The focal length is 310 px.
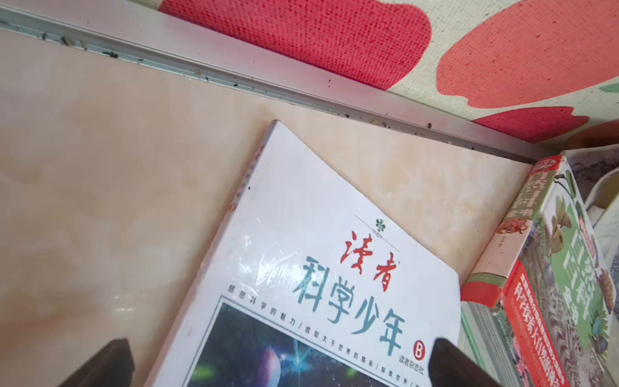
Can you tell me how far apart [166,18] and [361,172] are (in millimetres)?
139

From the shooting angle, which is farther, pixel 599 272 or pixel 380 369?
pixel 599 272

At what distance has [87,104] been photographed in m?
0.110

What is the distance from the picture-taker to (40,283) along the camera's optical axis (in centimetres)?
9.8

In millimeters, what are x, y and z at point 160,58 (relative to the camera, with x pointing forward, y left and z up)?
(138, 72, 61)

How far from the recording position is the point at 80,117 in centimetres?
10.8

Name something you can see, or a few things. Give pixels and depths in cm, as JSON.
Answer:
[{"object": "cover", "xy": [321, 289], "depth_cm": 17.0}]

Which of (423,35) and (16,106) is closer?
(16,106)

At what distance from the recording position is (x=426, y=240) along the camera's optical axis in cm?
24.4

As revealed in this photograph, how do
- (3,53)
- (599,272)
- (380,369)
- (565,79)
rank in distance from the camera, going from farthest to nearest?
(599,272) > (565,79) > (380,369) > (3,53)

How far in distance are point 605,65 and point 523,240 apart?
146 mm

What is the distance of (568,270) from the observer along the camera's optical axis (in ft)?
1.098

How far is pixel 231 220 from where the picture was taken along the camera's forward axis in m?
0.139

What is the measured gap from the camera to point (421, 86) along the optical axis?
26.7 cm

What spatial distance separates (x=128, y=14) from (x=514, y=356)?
0.318 metres

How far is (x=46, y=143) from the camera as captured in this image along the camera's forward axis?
0.102 meters

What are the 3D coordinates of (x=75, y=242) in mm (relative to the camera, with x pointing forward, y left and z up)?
(105, 85, -17)

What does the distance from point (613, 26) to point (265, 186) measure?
25.0 cm
